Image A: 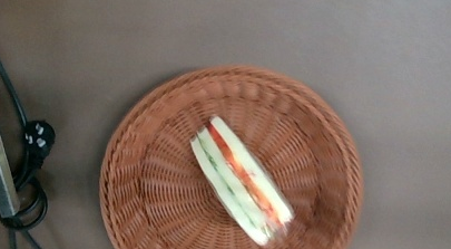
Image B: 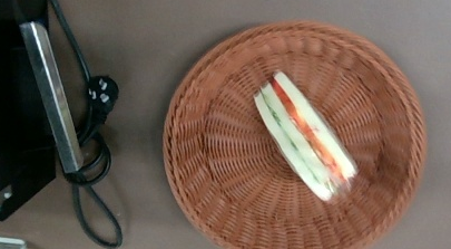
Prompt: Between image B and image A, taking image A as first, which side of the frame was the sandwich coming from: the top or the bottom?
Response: the bottom

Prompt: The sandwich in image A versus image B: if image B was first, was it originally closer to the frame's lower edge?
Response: no

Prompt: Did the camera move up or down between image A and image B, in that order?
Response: down

